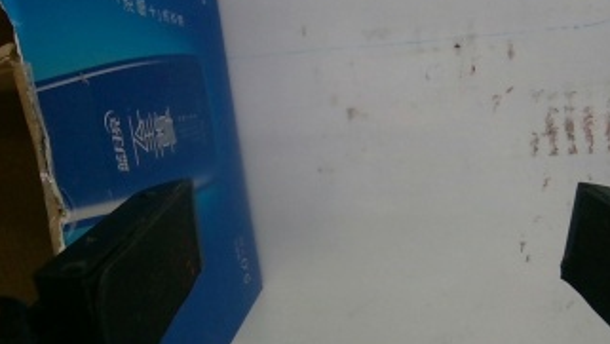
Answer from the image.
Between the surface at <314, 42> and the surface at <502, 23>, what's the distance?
about 0.114 meters
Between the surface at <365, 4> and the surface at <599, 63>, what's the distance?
about 0.145 meters
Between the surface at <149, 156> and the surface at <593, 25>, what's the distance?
about 0.251 meters
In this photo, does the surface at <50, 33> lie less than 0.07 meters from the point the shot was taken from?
no
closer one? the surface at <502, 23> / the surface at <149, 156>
the surface at <149, 156>
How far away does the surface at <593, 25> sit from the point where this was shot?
about 0.227 meters
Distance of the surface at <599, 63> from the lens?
about 0.231 meters
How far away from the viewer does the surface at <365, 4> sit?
about 0.246 meters
